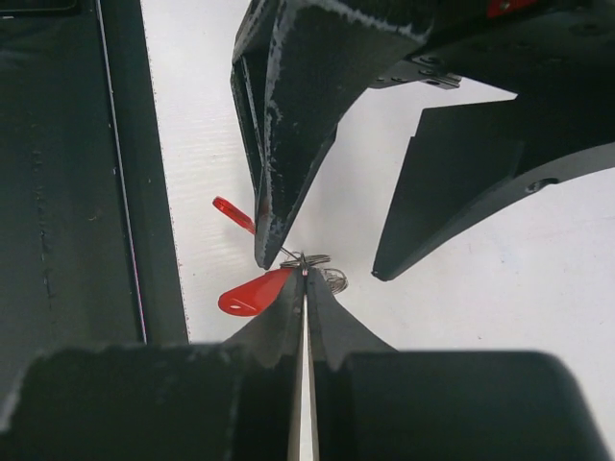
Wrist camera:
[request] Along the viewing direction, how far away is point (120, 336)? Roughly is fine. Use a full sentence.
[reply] Seen from the camera, point (120, 336) lies at a depth of 30 centimeters.
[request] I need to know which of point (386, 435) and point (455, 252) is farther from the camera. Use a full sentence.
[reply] Between point (386, 435) and point (455, 252), the object deeper in the scene is point (455, 252).
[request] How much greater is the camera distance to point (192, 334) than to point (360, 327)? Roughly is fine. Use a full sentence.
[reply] Along the viewing axis, point (192, 334) lies beyond point (360, 327) by 22 centimeters.
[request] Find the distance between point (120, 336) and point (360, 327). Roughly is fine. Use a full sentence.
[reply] The estimated distance from point (360, 327) to point (120, 336) is 27 centimeters.
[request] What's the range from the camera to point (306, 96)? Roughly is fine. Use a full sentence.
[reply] The picture puts point (306, 96) at a depth of 8 centimeters.
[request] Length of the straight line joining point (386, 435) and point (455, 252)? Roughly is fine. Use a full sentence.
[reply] Point (386, 435) and point (455, 252) sit about 35 centimeters from each other.
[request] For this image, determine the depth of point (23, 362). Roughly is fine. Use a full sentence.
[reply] Point (23, 362) sits 29 centimeters from the camera.
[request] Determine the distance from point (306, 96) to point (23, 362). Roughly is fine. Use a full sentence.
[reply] The distance of point (306, 96) from point (23, 362) is about 32 centimeters.
